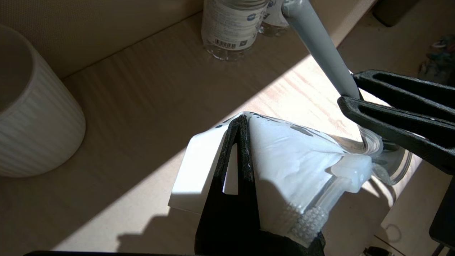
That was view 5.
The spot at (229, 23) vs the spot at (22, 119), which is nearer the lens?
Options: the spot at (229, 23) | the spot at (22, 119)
the spot at (22, 119)
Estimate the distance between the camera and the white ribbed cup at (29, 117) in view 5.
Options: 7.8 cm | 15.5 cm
15.5 cm
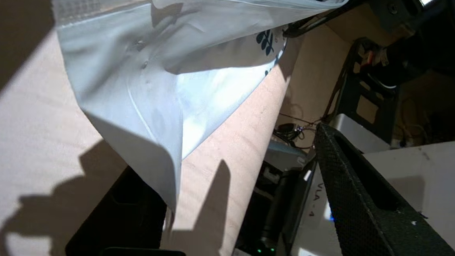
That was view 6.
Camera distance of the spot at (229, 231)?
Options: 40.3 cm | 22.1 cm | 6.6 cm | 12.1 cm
22.1 cm
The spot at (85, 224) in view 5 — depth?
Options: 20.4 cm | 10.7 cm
20.4 cm
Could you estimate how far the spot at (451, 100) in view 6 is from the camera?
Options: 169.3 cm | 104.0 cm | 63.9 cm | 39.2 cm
169.3 cm
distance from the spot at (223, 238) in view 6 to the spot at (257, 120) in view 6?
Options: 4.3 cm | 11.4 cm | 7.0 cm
11.4 cm
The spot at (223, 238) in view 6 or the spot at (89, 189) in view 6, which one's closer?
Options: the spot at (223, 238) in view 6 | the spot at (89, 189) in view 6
the spot at (89, 189) in view 6
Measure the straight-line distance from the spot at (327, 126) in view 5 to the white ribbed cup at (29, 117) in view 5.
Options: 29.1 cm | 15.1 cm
29.1 cm
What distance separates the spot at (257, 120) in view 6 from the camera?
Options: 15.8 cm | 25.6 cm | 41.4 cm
25.6 cm
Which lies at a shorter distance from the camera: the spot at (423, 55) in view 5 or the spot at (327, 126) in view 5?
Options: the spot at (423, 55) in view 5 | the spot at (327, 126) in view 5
the spot at (327, 126) in view 5
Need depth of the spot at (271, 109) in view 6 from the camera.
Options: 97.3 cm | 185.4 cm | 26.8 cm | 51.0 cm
26.8 cm
